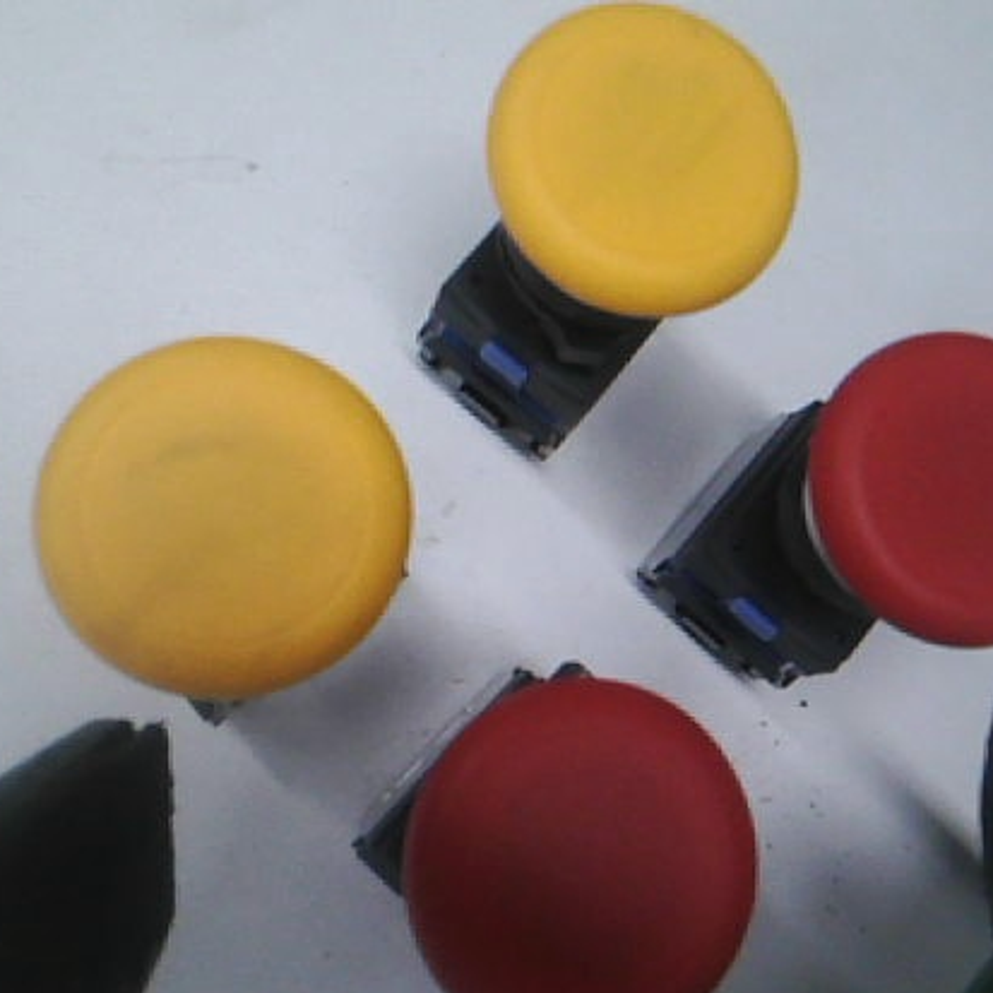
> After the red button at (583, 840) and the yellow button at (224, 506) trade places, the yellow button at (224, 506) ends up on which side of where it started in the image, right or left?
right
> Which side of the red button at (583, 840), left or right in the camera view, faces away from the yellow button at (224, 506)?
right
